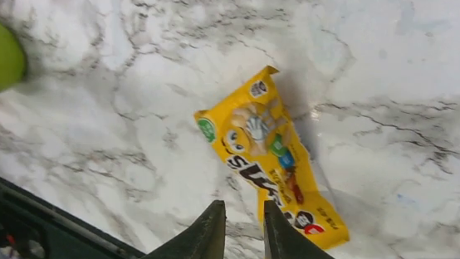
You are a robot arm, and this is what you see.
Suppose the yellow packet at (248, 129) stays put and the green fruit at (7, 55) gets nudged toward it. Seen from the camera, does the green fruit at (7, 55) slide left or right? right
If a cover slid in from the right edge of the image, would the green fruit at (7, 55) be hidden after or before the yellow packet at (248, 129)? after
If a grayscale depth render shows close things white and distant things black, which would be blacker, the yellow packet at (248, 129) or the green fruit at (7, 55)? the green fruit
If the camera's view of one object were obstructed by the other after lining them up, which would be doing the obstructing, the yellow packet at (248, 129) or the green fruit at (7, 55)? the yellow packet
